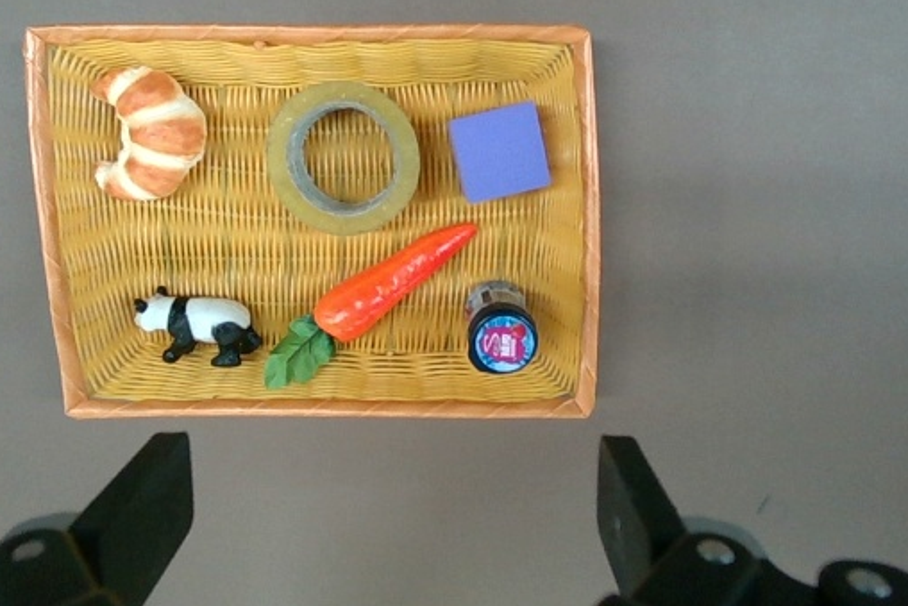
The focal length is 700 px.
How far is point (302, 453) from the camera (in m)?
0.583
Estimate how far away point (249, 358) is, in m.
0.549
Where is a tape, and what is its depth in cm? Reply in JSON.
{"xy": [338, 217], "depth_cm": 50.6}
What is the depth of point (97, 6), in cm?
53.4
